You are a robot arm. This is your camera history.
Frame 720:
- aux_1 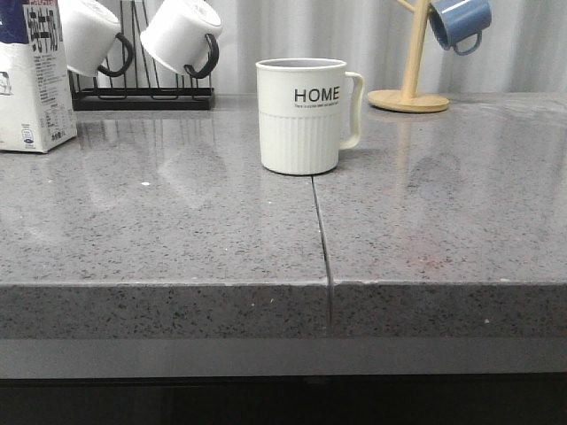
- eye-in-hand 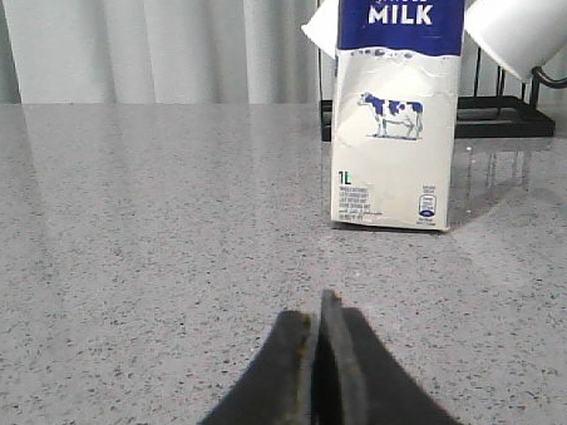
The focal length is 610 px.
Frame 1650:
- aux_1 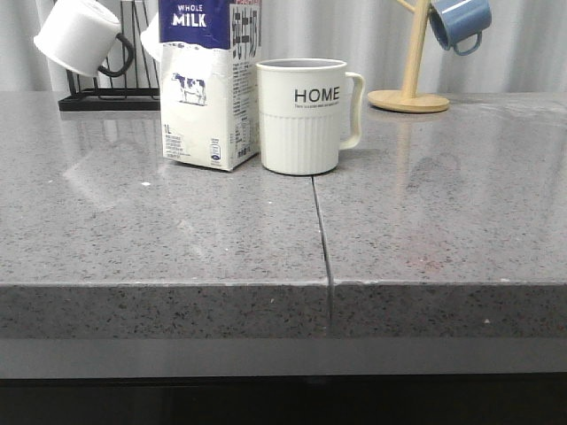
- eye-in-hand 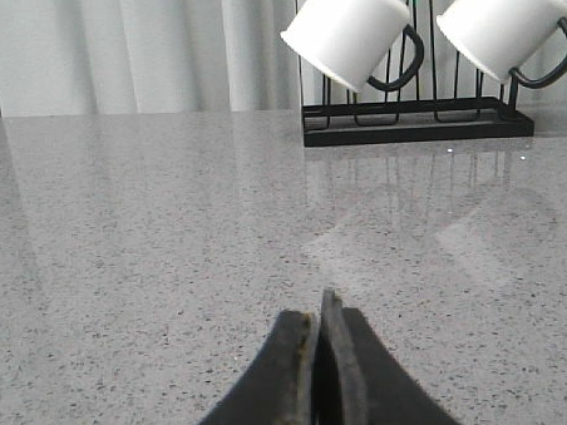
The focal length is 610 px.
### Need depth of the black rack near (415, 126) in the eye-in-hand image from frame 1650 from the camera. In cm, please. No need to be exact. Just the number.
65

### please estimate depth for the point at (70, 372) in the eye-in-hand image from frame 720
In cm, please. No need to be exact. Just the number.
27

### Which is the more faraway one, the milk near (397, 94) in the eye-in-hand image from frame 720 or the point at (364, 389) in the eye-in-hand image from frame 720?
milk near (397, 94) in the eye-in-hand image from frame 720

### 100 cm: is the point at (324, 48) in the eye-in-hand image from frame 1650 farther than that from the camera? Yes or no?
No.

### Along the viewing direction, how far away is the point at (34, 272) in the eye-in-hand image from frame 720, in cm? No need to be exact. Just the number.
36

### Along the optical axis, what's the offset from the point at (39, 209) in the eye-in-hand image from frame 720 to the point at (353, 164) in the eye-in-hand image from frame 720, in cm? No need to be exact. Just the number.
-8

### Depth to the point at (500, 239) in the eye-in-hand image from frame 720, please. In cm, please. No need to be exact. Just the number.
37

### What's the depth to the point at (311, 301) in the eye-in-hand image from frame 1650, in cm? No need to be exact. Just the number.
32

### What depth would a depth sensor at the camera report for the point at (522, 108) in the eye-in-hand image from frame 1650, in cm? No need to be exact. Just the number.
71

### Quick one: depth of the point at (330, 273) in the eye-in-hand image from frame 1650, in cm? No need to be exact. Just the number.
35

